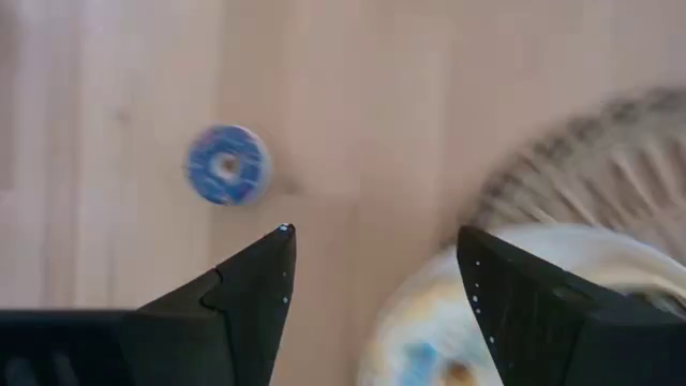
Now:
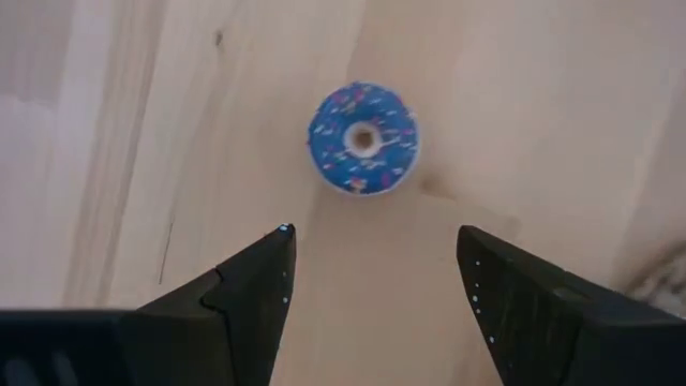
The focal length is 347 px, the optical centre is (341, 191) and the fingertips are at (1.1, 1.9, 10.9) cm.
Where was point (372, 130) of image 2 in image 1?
[232, 158]
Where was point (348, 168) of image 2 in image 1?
[218, 188]
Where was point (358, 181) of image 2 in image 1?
[227, 196]
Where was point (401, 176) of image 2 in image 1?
[257, 186]
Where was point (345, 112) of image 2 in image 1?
[208, 149]
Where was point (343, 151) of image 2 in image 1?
[212, 176]
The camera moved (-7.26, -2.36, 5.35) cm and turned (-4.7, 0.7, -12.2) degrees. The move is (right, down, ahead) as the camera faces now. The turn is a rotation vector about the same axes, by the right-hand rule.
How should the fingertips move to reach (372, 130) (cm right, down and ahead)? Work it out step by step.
Same point in image 1: (232, 158)
Lens distortion: small
Without the rotation = (232, 158) rotated by (4.7, -0.7, 12.2) degrees = (238, 106)
Shift in x = 238 - 372 = -134 px
Pixels from centre = 238 - 341 = -103 px
Depth = (focal length * move right - pixels from centre * move ahead) / shift = (347 * (-7.26) - (-103) * 5.35) / (-134) = (-2519.22 - (-551.05)) / (-134) = -1968.17 / (-134) = 14.7 cm
Right of the camera = (x - centre x) * depth / focal length = (372 - 341) * 14.7 / 347 = 1.3 cm
Down from the camera = (y - centre y) * depth / focal length = (130 - 191) * 14.7 / 347 = -2.6 cm
Offset = (right, down, depth) - fingertips = (1.3, -2.6, 14.7) - (1.1, 1.9, 10.9) = (0.2, -4.5, 3.8) cm
Is that point where the fingertips would close? no
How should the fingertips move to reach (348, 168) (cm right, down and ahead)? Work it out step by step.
Same point in image 1: (218, 188)
Lens distortion: small
Without the rotation = (218, 188) rotated by (4.7, -0.7, 12.2) degrees = (219, 133)
Shift in x = 219 - 348 = -129 px
Pixels from centre = 219 - 341 = -122 px
Depth = (focal length * move right - pixels from centre * move ahead) / shift = (347 * (-7.26) - (-122) * 5.35) / (-129) = (-2519.22 - (-652.7)) / (-129) = -1866.52 / (-129) = 14.5 cm
Right of the camera = (x - centre x) * depth / focal length = (348 - 341) * 14.5 / 347 = 0.3 cm
Down from the camera = (y - centre y) * depth / focal length = (168 - 191) * 14.5 / 347 = -1.0 cm
Offset = (right, down, depth) - fingertips = (0.3, -1.0, 14.5) - (1.1, 1.9, 10.9) = (-0.8, -2.9, 3.6) cm
Is that point where the fingertips would close? no
